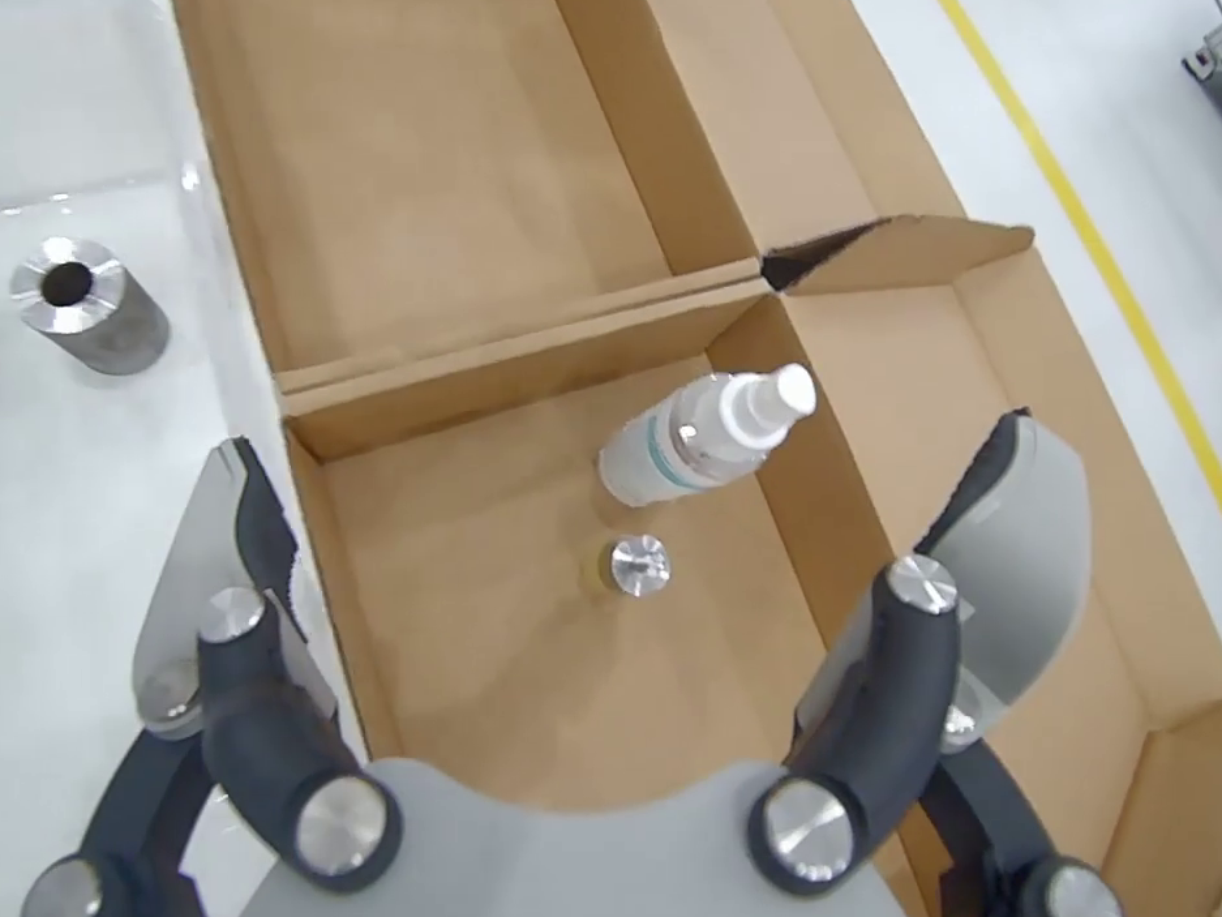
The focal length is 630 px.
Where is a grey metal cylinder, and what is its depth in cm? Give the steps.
Position in the image: (77, 296)
Opposite edges: (34, 254), (147, 367)
Size in the image = √((147 − 34)² + (367 − 254)²) = 160 px
Real size ≈ 5.8 cm
Depth = focal length × real size ÷ size in the image = 630 × 5.8 ÷ 160 = 22.8 cm
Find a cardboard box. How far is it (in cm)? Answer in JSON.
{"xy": [540, 91], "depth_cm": 35.9}
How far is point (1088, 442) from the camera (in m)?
0.39
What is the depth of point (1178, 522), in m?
1.33
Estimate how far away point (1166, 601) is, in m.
0.37
